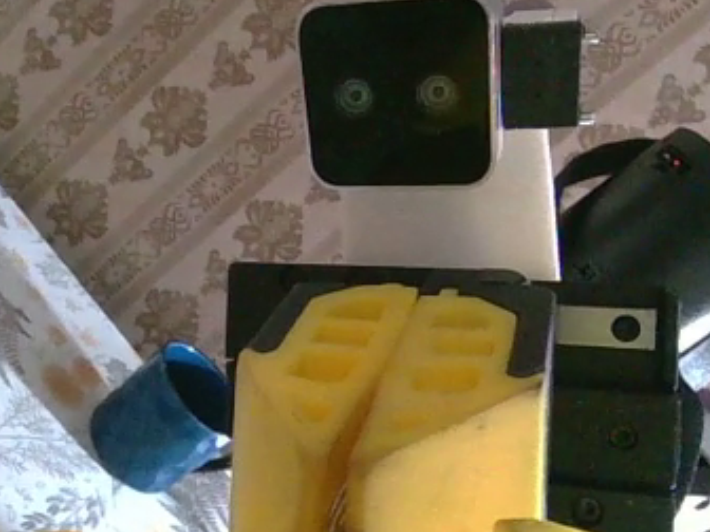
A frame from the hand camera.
Q: The surface at (77, 53) and the surface at (402, 351): which is further from the camera?
A: The surface at (77, 53).
Q: which one closer to camera, the surface at (588, 511) or the surface at (288, 431)?
A: The surface at (288, 431).
Q: Could you estimate how much farther the surface at (704, 321) is from the camera than the surface at (472, 182) (mm)?
A: 64 millimeters.
